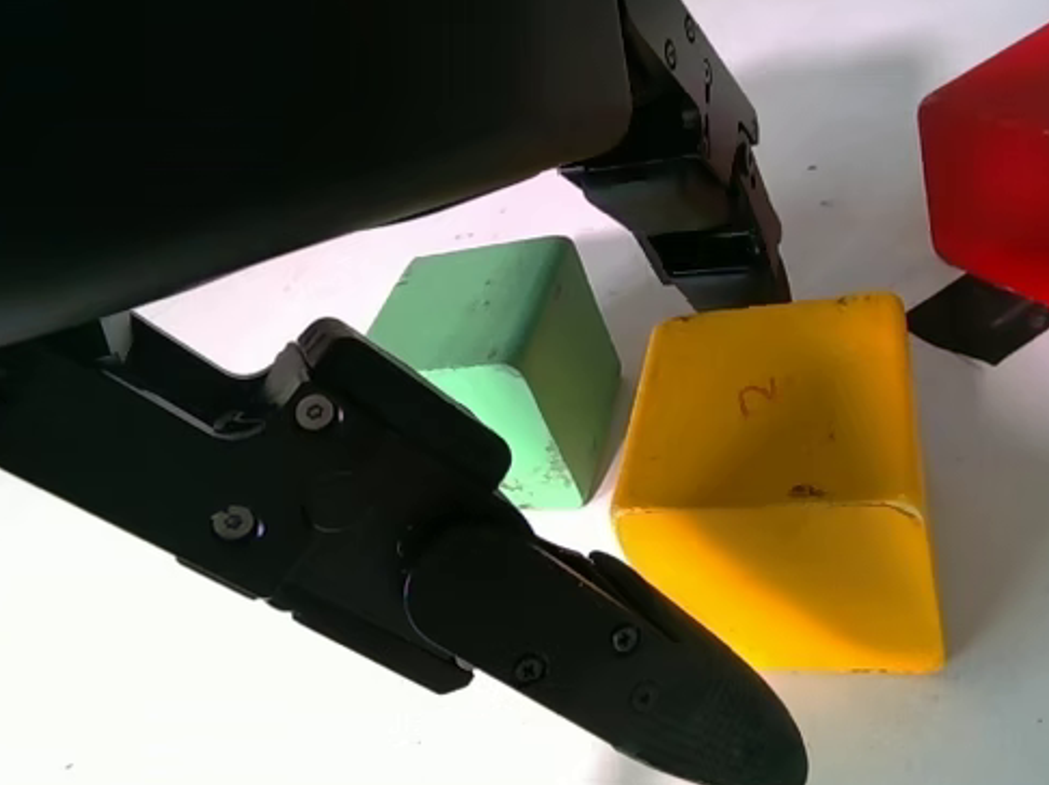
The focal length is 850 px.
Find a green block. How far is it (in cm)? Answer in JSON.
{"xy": [499, 324], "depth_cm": 17.9}
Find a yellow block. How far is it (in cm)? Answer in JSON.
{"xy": [767, 505], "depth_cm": 13.0}
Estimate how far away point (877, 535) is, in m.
0.131
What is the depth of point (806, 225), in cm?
25.8
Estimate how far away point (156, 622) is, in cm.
23.1
